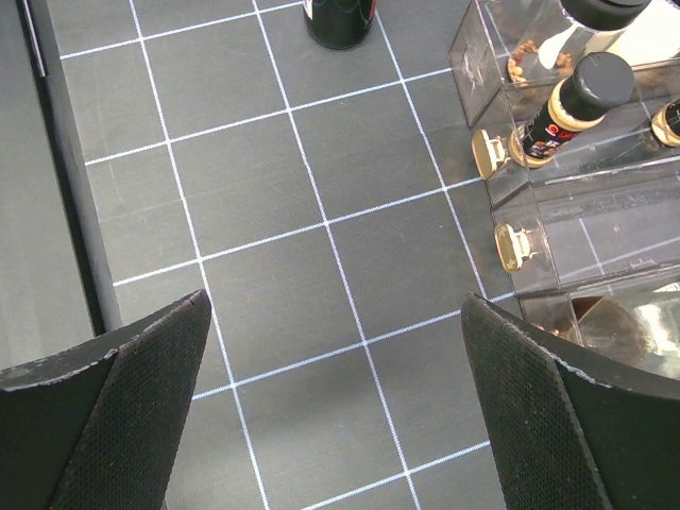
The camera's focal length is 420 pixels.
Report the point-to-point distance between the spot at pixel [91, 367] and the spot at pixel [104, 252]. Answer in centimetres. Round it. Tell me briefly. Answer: Roughly 30 centimeters.
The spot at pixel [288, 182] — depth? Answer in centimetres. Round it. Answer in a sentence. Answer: The spot at pixel [288, 182] sits about 36 centimeters away.
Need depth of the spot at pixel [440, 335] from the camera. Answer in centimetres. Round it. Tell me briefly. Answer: Maybe 34 centimeters.
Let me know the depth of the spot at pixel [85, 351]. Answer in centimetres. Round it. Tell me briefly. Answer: About 9 centimeters from the camera.
